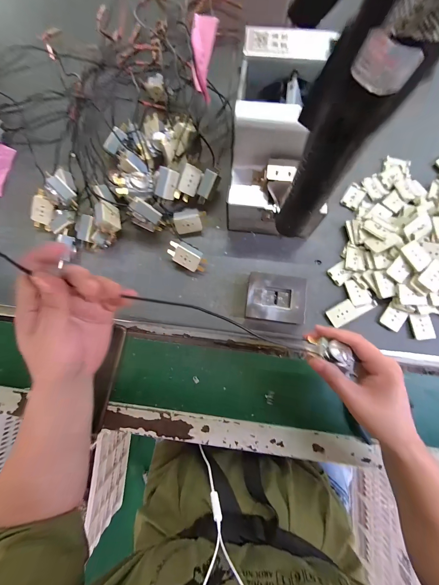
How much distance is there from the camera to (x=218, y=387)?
0.38 metres

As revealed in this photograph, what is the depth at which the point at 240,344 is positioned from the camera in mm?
386

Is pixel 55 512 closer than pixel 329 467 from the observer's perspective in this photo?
Yes

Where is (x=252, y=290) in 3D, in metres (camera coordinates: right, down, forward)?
(0.046, -0.002, 0.346)

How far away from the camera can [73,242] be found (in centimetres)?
36.8

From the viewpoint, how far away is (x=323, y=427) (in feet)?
1.17

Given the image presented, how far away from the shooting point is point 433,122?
1.310 feet

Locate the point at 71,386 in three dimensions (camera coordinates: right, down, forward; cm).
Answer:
(-14.2, 9.1, 23.6)

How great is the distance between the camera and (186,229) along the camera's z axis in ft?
1.22

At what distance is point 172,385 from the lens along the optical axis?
37.9 cm

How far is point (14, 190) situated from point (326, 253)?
20.53 inches

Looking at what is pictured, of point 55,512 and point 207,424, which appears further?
point 207,424

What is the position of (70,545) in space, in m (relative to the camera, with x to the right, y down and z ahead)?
(-0.161, 0.273, 0.265)

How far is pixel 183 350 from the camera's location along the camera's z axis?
1.275 feet

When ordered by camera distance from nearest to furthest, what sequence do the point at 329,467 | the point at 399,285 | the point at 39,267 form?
the point at 39,267 → the point at 399,285 → the point at 329,467

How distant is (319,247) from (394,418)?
0.24 m

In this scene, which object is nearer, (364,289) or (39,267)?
(39,267)

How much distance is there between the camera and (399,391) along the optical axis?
0.24m

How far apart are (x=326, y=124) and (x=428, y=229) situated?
297 mm

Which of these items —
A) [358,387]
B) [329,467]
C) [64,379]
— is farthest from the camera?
[329,467]

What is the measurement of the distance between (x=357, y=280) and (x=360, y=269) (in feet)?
0.06

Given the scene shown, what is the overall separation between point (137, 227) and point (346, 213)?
1.083ft

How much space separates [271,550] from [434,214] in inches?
18.65
